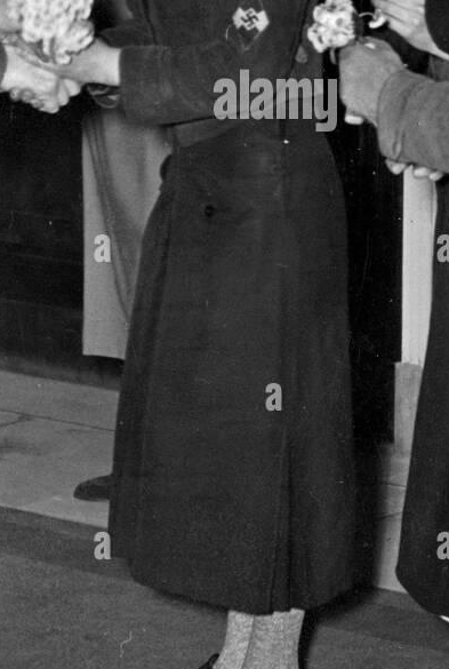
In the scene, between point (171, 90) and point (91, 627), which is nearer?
point (171, 90)

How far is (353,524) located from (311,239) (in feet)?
1.73

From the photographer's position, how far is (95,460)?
4.94m

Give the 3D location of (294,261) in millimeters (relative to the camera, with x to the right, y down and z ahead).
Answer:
(121, -127, 3415)

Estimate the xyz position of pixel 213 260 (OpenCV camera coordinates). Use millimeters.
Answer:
(-20, -129, 3408)

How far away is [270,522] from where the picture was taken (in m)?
3.45

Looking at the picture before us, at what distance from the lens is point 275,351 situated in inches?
135

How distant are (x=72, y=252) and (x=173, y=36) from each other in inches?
78.8

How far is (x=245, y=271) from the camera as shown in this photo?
134 inches

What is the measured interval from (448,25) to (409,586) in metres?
0.97

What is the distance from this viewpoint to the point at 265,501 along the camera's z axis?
345cm

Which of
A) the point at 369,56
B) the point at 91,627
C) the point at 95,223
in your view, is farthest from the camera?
the point at 95,223

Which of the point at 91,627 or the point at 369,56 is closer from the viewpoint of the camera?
the point at 369,56

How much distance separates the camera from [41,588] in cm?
421

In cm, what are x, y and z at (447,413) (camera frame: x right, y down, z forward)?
(37, 13, 327)

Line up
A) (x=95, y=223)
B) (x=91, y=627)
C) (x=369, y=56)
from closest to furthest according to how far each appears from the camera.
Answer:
(x=369, y=56), (x=91, y=627), (x=95, y=223)

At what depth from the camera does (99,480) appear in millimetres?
4736

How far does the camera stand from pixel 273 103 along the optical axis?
332 cm

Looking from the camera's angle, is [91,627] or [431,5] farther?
[91,627]

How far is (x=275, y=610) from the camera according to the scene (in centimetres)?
349

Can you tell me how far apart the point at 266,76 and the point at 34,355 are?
2214mm

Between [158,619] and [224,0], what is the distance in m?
1.40

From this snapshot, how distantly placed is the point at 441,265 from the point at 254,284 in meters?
0.33
